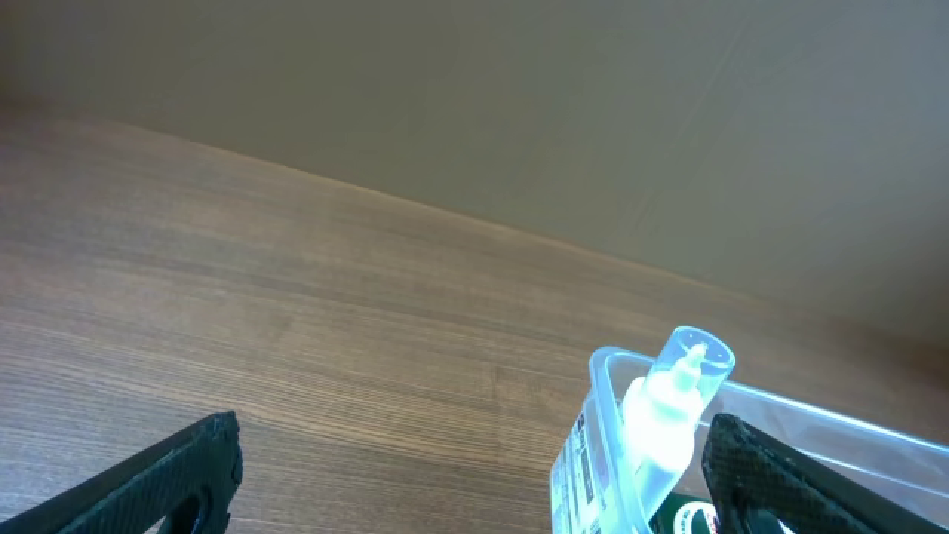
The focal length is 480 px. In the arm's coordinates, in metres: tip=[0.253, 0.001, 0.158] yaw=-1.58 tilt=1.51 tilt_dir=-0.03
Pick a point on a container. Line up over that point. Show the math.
Container: at (887, 460)
Going straight down, the gripper lands: below the image
Error right in the image ≈ 0.313 m
Error up in the image ≈ 0.145 m
Image right, in the arm's axes = (cos(yaw), sin(yaw)) = (cos(-1.58), sin(-1.58)) = (-0.009, -1.000)
Image up, in the arm's axes = (-sin(yaw), cos(yaw)) = (1.000, -0.009)
Move = error right * image right + error up * image up = 0.313 * (-0.009, -1.000) + 0.145 * (1.000, -0.009) = (0.142, -0.314) m
Target = tip + move = (0.253, 0.001) + (0.142, -0.314) = (0.395, -0.313) m
Length of the move = sqrt(0.142^2 + (-0.314)^2) = 0.345 m
Already lined up (within 0.02 m)? 0.345 >= 0.02, so no
